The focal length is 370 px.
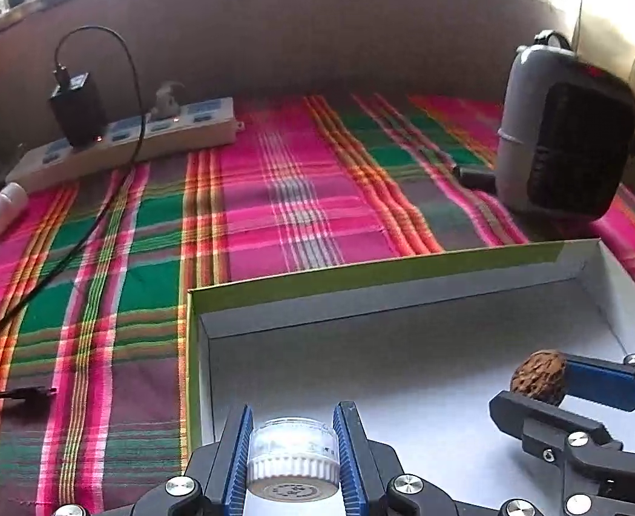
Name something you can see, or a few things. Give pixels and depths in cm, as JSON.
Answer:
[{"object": "white cap", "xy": [292, 456], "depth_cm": 8.9}, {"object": "grey heater", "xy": [565, 138], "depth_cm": 20.8}, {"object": "black charger", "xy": [76, 111], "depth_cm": 28.4}]

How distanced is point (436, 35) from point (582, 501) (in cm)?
57.1

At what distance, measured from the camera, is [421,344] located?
0.172 meters

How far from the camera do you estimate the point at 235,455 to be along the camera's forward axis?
85mm

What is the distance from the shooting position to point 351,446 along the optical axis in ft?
0.296

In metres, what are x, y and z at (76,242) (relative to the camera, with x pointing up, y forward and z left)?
(0.018, 0.236, 0.177)

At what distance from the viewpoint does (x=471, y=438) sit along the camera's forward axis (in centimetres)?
13.6

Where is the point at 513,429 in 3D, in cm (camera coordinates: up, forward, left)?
(-6.4, 12.2, -8.0)

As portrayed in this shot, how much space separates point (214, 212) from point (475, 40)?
50.0 centimetres

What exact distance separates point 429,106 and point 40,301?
1.510 ft

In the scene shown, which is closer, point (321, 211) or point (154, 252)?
point (154, 252)

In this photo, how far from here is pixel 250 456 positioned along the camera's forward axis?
9.2 centimetres

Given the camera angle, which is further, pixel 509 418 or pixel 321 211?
pixel 321 211

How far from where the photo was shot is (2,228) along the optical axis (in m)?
0.248

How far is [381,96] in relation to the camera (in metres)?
0.455

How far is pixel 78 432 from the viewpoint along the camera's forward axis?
0.133m

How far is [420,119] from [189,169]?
0.260 m

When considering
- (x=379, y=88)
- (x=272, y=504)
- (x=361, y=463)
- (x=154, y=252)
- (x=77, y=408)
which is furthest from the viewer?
(x=379, y=88)
